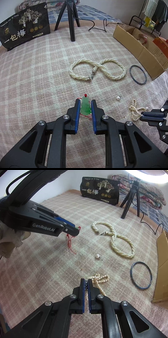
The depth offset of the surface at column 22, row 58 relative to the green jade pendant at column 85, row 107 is 7.7 centimetres.
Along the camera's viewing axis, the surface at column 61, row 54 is 21.1 centimetres out.
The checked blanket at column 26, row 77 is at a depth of 16.6 centimetres.
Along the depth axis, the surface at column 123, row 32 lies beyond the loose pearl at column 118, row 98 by 6.1 centimetres.
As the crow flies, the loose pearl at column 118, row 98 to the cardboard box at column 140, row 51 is 18.7 centimetres.
